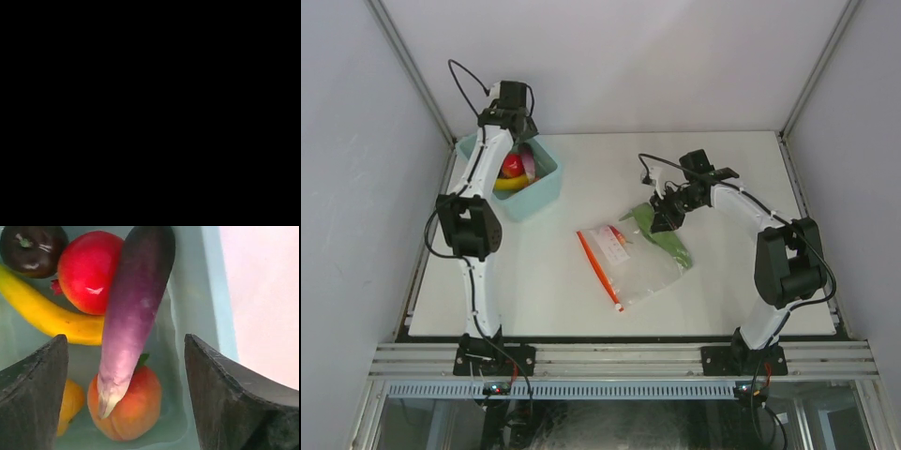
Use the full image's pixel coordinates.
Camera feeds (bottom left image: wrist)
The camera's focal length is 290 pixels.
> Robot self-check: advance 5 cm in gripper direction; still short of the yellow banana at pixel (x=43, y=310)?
yes
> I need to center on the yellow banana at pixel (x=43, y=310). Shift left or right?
left
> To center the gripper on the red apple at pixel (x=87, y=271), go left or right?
left
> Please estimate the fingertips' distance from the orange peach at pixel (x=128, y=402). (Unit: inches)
5.1 in
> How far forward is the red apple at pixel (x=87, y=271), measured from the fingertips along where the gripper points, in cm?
10.0 cm
